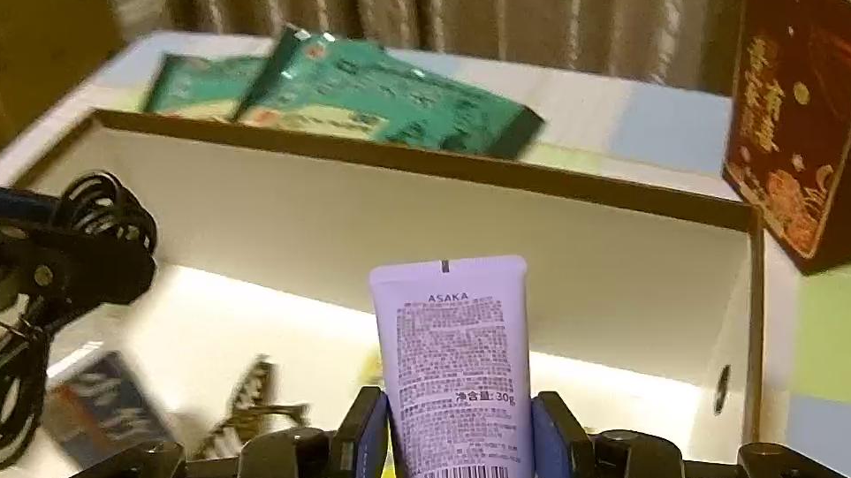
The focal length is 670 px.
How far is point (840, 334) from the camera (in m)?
0.321
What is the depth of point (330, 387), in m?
0.320
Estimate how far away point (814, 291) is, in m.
0.345
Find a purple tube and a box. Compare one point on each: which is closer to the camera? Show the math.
Purple tube: at (452, 328), depth ≈ 12.8 cm
Box: at (840, 84), depth ≈ 27.9 cm
Comparison: 12.8 < 27.9
Answer: purple tube
